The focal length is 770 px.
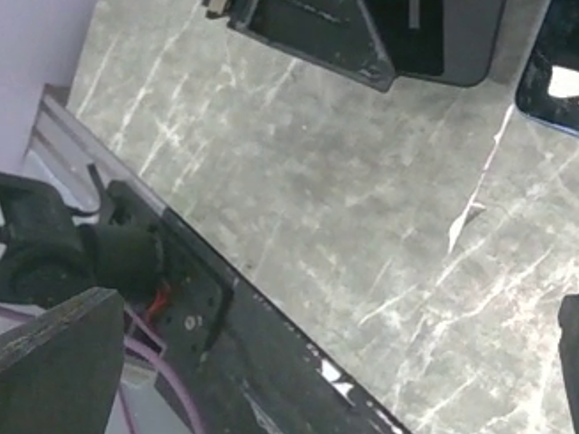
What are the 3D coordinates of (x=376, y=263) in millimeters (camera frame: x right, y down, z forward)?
(53, 28, 462)

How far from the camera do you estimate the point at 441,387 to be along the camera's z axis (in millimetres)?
418

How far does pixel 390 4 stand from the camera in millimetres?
389

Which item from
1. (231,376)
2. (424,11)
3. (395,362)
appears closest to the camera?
(424,11)

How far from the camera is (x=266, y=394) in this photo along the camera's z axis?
525mm

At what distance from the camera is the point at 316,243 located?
50.3 centimetres

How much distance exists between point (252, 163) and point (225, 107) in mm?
59

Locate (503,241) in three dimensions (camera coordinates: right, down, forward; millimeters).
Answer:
(113, 13, 393)

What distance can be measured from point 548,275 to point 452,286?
6.0cm

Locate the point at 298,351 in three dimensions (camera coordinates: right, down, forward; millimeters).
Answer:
(7, 88, 508)

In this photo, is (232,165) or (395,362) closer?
(395,362)

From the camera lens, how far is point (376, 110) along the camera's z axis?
471 millimetres

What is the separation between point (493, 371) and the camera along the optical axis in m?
0.393

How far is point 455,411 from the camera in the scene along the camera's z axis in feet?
1.344

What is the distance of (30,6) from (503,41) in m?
0.543

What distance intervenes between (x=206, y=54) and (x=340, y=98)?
0.165 m

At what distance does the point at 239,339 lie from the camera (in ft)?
1.817

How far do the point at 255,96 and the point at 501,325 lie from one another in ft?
0.860

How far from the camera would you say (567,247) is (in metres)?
0.365

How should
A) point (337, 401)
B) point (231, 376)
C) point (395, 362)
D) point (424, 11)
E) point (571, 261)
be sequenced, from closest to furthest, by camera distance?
point (571, 261) < point (424, 11) < point (395, 362) < point (337, 401) < point (231, 376)

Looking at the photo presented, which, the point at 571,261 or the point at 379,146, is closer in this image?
the point at 571,261

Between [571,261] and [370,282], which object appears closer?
[571,261]

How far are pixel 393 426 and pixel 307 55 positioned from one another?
21.5cm
